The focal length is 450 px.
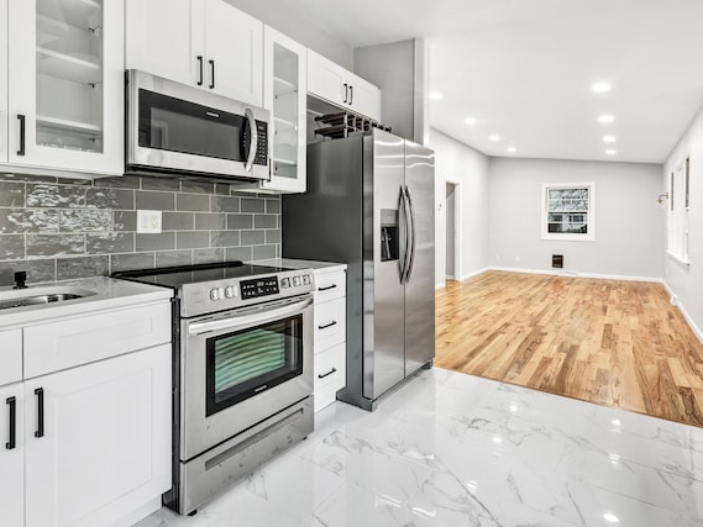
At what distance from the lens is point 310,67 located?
2846 millimetres

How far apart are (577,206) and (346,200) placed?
331 inches

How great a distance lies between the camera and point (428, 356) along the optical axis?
3353 millimetres

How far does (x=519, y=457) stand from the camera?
218cm

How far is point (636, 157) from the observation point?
8.23 meters

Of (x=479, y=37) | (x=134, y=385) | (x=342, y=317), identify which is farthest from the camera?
(x=479, y=37)

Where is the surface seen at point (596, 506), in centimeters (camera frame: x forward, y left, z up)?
(180, -100, -99)

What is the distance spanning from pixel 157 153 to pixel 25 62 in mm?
511

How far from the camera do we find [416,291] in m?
3.16

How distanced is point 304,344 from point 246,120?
3.86ft

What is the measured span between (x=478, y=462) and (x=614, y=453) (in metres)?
0.71

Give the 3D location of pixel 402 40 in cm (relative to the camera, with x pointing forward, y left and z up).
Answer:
(358, -41, 180)

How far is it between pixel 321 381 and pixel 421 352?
972mm

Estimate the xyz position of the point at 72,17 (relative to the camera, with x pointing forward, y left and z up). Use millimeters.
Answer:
(1754, 1086, 956)

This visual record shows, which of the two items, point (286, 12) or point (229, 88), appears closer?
point (229, 88)

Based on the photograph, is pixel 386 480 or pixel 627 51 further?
pixel 627 51

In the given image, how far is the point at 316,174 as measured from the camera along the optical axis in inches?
113

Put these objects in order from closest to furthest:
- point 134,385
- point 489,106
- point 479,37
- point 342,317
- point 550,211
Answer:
point 134,385
point 342,317
point 479,37
point 489,106
point 550,211

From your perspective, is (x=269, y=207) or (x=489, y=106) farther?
(x=489, y=106)

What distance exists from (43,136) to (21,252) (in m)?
0.51

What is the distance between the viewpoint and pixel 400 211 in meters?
2.89

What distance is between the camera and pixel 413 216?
3027mm

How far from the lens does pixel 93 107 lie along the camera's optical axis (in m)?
1.79
